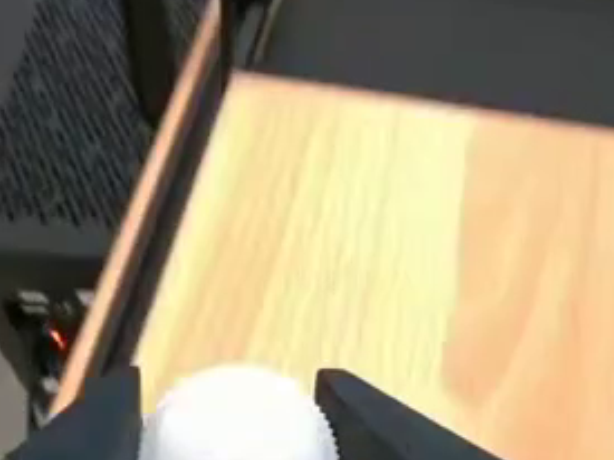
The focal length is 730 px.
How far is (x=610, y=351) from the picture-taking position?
240 millimetres

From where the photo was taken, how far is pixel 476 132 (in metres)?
0.29

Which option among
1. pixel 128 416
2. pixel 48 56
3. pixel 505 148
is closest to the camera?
pixel 128 416

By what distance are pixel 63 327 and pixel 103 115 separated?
22.5 centimetres

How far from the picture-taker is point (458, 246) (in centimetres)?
25.7

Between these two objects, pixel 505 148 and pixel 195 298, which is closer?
pixel 195 298

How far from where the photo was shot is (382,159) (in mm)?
276

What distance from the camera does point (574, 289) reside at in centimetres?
25.1

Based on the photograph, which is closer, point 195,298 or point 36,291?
point 195,298

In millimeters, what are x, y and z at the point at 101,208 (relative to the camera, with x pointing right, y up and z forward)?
(-186, 20, 639)

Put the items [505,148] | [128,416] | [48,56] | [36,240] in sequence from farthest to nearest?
[48,56], [36,240], [505,148], [128,416]

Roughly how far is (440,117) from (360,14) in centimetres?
11.9

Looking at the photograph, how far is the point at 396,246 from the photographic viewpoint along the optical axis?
0.26 metres

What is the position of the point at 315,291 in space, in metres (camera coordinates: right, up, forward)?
(0.002, -0.020, 0.242)

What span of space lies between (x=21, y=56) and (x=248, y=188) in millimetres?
579

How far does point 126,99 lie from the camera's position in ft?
2.35

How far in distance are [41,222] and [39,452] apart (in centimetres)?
59.3

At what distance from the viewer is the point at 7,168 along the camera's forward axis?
25.85 inches

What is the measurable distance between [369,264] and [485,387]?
0.174ft

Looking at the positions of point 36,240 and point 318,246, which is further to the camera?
point 36,240

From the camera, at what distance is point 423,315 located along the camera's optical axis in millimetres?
240

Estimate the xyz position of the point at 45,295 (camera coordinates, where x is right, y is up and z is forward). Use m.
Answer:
(-0.254, -0.063, 0.673)

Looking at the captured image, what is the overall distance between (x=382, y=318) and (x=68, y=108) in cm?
55.5
